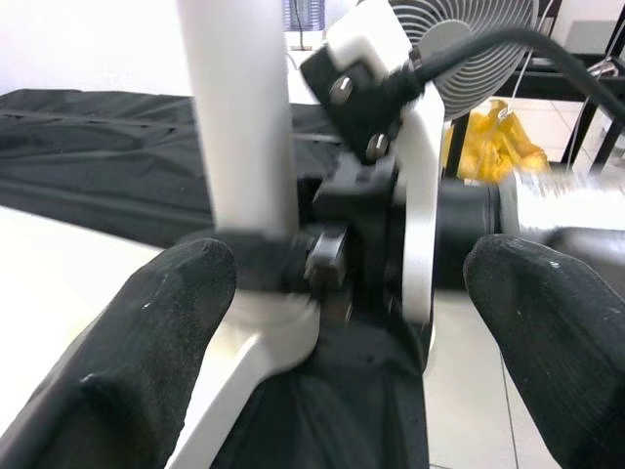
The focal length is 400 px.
### Of the spot at pixel (126, 316) and the spot at pixel (578, 185), which one is farther from the camera? Answer in JSON.
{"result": "spot at pixel (578, 185)"}

### which of the spot at pixel (468, 205) and the spot at pixel (163, 126) does the camera see from farther away
Answer in JSON.
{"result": "spot at pixel (163, 126)"}

### Which is nearer in depth, the spot at pixel (489, 294) or the spot at pixel (408, 201)? Answer in JSON.
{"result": "spot at pixel (489, 294)"}

### Does the spot at pixel (242, 384) lie beyond 83 mm of the camera? Answer in JSON.
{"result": true}

### How far are the spot at pixel (126, 316) and the spot at pixel (468, 205) from each other in millimetres? Answer in JSON.
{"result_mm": 125}

